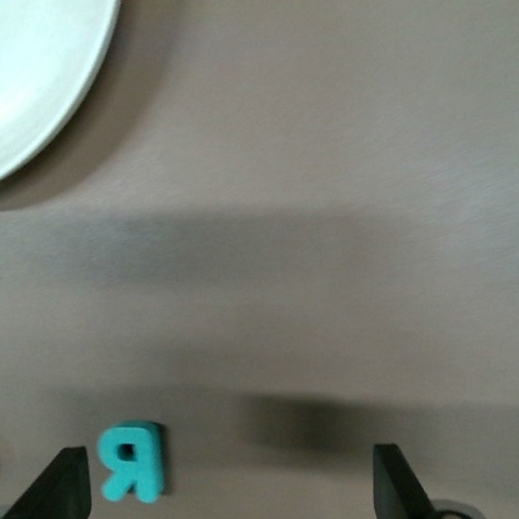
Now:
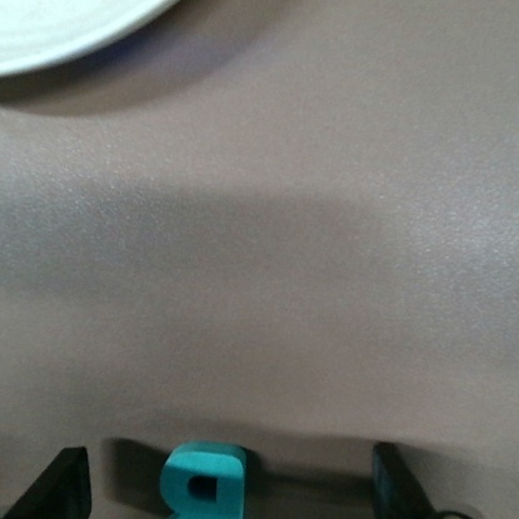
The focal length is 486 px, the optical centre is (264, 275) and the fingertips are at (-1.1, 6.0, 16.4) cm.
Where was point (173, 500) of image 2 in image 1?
[109, 463]
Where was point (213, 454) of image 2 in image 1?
[130, 427]
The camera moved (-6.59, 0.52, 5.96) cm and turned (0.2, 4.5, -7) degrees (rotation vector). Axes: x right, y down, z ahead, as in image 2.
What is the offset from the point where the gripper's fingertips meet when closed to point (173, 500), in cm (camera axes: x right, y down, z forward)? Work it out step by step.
In image 1: (109, 463)
Lens distortion: small
Without the rotation = (109, 463) rotated by (-0.2, -4.5, 7) degrees = (43, 447)
Parallax in x = 43 - 173 = -130 px
Pixels from centre = 43 - 264 = -221 px
Depth = (focal length · move right - pixels from centre · move ahead) / parallax = (486 · (-6.59) - (-221) · 5.96) / (-130) = (-3202.74 - (-1317.16)) / (-130) = -1885.58 / (-130) = 14.5 cm
Right of the camera = (x - centre x) · depth / focal length = (173 - 264) · 14.5 / 486 = -2.7 cm
Down from the camera = (y - centre y) · depth / focal length = (500 - 275) · 14.5 / 486 = 6.7 cm
From the fingertips = (right, down, depth) - fingertips = (-2.7, 6.7, 14.5) - (-1.1, 6.0, 16.4) = (-1.6, 0.7, -1.9) cm
Between the fingers? yes
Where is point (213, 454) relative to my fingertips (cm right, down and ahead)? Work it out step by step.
In image 1: (130, 427)
Lens distortion: small
Without the rotation = (130, 427) rotated by (-0.2, -4.5, 7) degrees = (69, 413)
Parallax in x = 69 - 213 = -144 px
Pixels from centre = 69 - 264 = -195 px
Depth = (focal length · move right - pixels from centre · move ahead) / parallax = (486 · (-6.59) - (-195) · 5.96) / (-144) = (-3202.74 - (-1162.2)) / (-144) = -2040.54 / (-144) = 14.2 cm
Right of the camera = (x - centre x) · depth / focal length = (213 - 264) · 14.2 / 486 = -1.5 cm
Down from the camera = (y - centre y) · depth / focal length = (454 - 275) · 14.2 / 486 = 5.2 cm
From the fingertips = (right, down, depth) - fingertips = (-1.5, 5.2, 14.2) - (-1.1, 6.0, 16.4) = (-0.4, -0.8, -2.2) cm
Between the fingers? yes
